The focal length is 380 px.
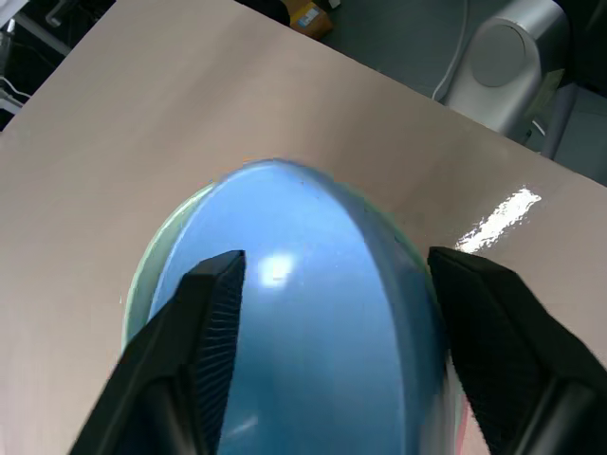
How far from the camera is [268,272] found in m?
0.157

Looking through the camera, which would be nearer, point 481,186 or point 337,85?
point 481,186

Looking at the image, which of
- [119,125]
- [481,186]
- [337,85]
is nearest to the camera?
[481,186]

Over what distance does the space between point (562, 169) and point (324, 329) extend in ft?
0.442

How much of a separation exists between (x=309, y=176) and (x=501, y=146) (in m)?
0.129

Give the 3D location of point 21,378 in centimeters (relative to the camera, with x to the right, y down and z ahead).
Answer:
(-23.0, 12.3, 30.0)

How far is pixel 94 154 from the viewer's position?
37.4 centimetres

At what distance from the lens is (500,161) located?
0.617ft

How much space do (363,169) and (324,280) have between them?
9.8 cm

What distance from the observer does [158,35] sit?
398 mm

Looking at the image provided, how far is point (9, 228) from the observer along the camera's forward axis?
398 millimetres

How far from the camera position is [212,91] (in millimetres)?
319

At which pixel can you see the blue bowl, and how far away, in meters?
(313, 314), 0.148 meters

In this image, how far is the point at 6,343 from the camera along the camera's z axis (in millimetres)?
327

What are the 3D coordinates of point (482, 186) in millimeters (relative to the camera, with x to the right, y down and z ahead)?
(90, -21, 188)

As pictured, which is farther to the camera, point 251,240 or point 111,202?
point 111,202

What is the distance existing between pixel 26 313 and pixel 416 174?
35.1cm

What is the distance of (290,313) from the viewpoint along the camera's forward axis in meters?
0.154
